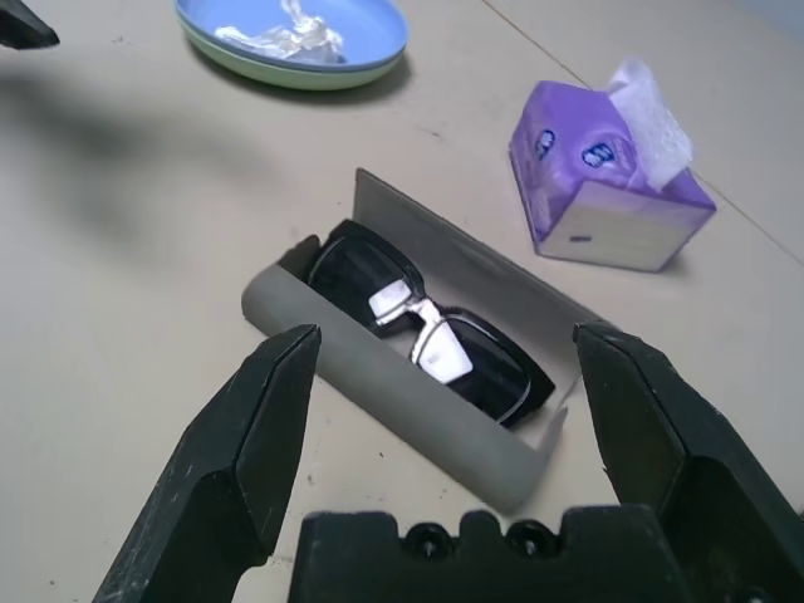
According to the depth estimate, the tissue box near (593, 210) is 29.6 cm from the camera.
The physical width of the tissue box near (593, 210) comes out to 8.6 cm.
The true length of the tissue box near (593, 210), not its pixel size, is 14.2 cm.
